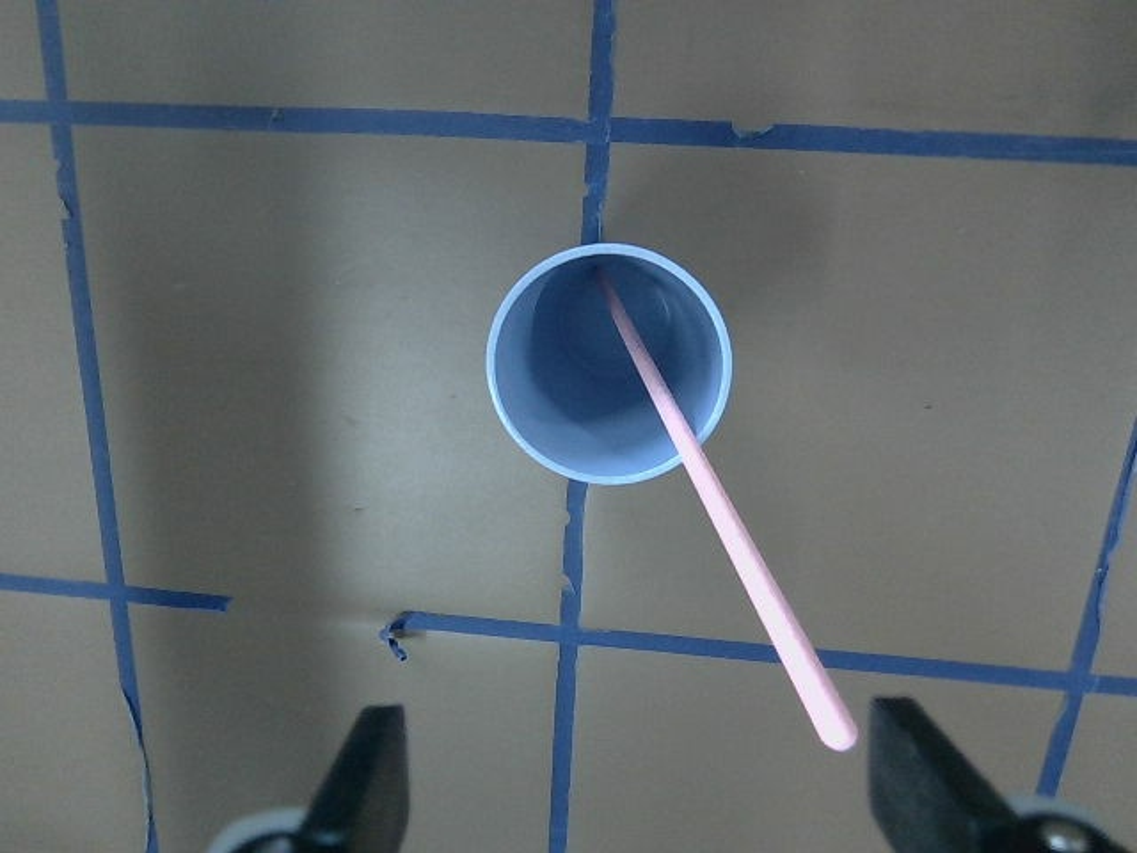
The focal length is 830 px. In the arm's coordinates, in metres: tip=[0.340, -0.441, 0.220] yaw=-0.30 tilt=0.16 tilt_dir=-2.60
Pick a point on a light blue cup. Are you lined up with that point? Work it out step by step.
Light blue cup: at (565, 390)
Going straight down, the gripper lands at: (650, 438)
Error right in the image ≈ -0.033 m
Error up in the image ≈ 0.030 m
Image right, in the arm's axes = (cos(yaw), sin(yaw)) = (cos(-0.30), sin(-0.30)) = (0.955, -0.296)
Image up, in the arm's axes = (-sin(yaw), cos(yaw)) = (0.296, 0.955)
Move = error right * image right + error up * image up = -0.033 * (0.955, -0.296) + 0.030 * (0.296, 0.955) = (-0.023, 0.038) m
Target = tip + move = (0.340, -0.441) + (-0.023, 0.038) = (0.317, -0.403) m
Length of the move = sqrt((-0.023)^2 + 0.038^2) = 0.044 m
Lined up (within 0.02 m)? 0.044 >= 0.02, so no
